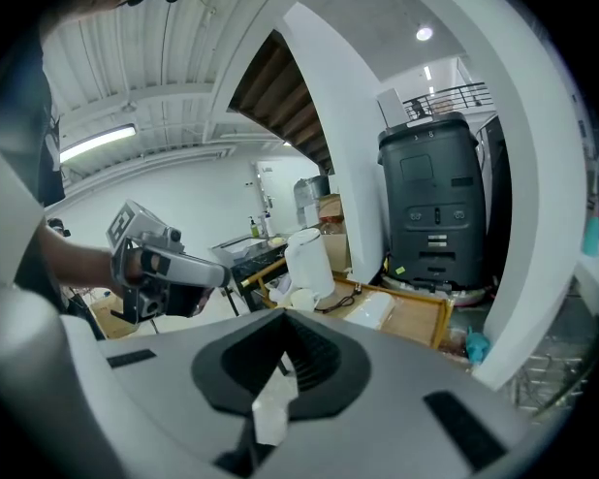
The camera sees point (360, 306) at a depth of 17.1 inches.
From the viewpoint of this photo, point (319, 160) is 107.0 inches away.
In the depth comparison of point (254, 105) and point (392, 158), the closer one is point (392, 158).
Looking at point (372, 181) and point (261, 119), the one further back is point (261, 119).
